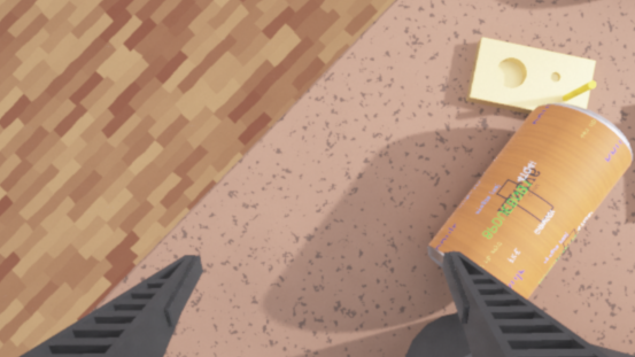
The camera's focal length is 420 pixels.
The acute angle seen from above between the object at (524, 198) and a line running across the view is 52°.
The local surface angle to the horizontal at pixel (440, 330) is 90°.
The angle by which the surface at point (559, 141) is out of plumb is 59°.
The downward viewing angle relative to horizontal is 84°.
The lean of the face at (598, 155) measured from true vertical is 83°.
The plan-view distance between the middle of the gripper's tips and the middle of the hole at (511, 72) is 17 centimetres.
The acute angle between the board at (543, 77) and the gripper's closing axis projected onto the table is 12°.
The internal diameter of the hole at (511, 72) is 2 centimetres.
